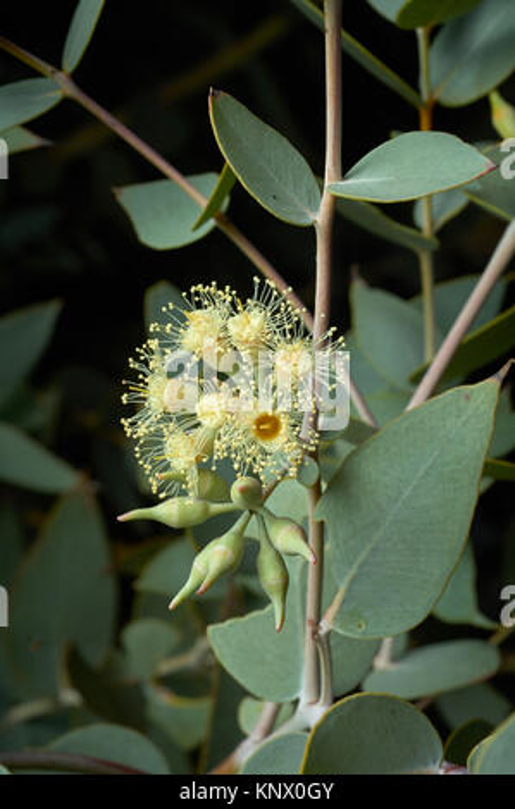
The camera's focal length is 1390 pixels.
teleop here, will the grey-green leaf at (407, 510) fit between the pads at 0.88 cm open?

no

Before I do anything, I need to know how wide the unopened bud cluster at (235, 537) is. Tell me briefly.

Best guess: 2.6 cm.

